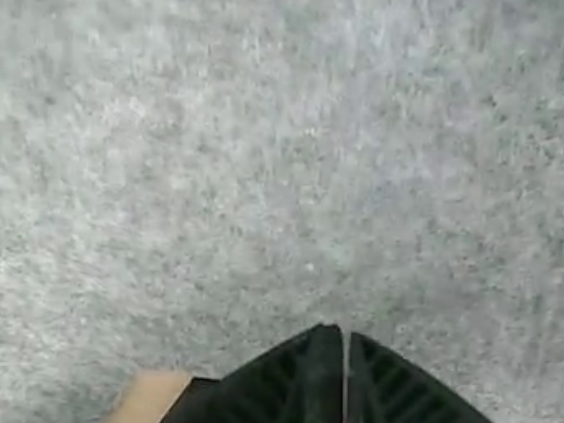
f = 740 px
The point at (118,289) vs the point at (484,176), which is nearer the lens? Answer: The point at (484,176)
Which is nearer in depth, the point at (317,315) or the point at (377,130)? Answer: The point at (377,130)
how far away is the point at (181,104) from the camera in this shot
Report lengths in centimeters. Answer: 19.6 cm
